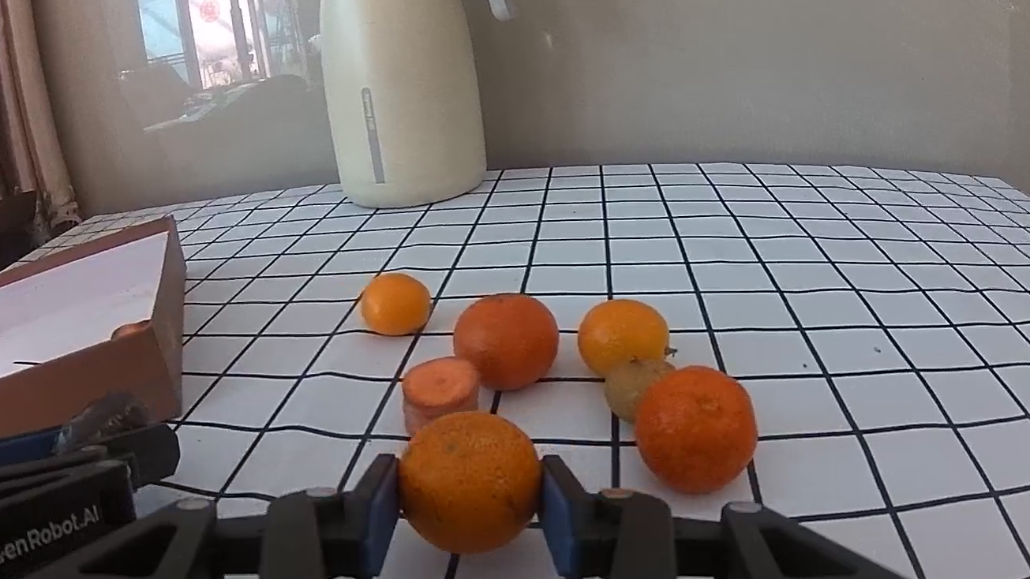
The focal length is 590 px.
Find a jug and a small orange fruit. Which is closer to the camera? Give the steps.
Jug: pixel (398, 61), depth ≈ 42.7 cm
Small orange fruit: pixel (394, 300), depth ≈ 28.0 cm
Comparison: 28.0 < 42.7
Closer to the camera: small orange fruit
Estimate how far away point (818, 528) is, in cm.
15.1
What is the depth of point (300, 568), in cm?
7.1
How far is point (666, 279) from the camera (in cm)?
31.3
